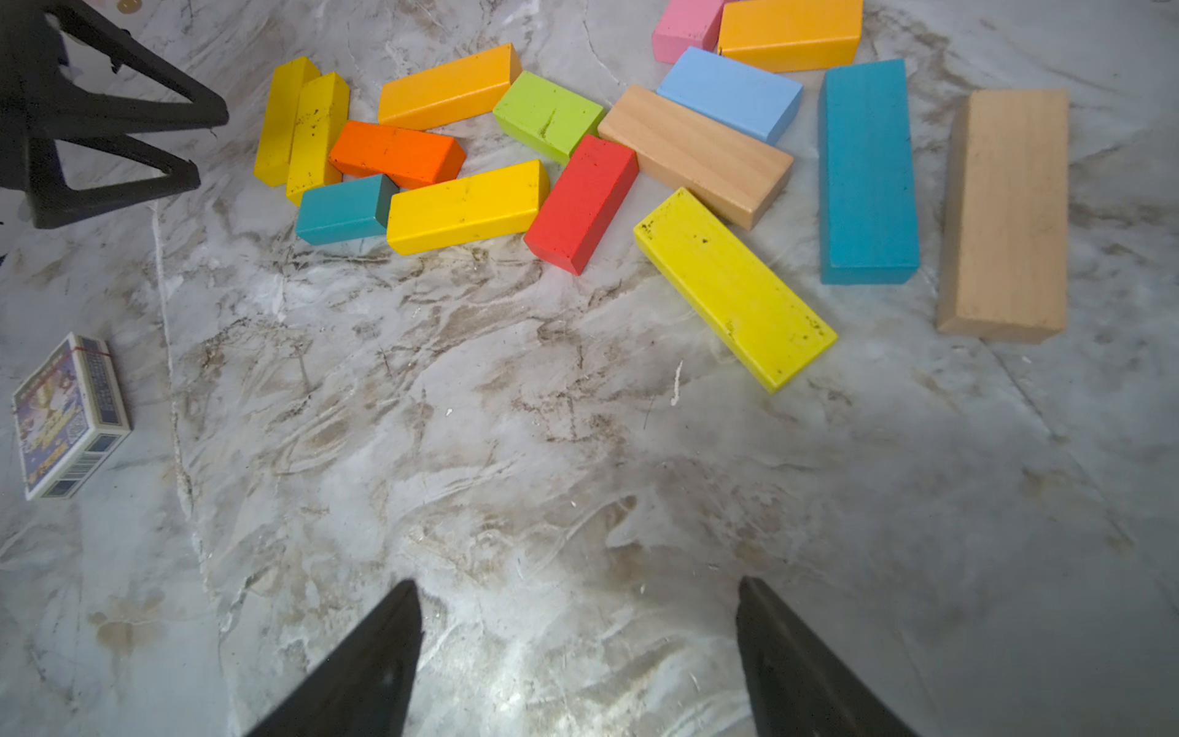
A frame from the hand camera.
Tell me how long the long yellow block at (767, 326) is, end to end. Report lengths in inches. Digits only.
3.4
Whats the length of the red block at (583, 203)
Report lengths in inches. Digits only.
2.5
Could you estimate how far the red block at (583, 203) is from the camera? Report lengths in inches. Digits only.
7.8
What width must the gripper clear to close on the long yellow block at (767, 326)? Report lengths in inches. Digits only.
1.2
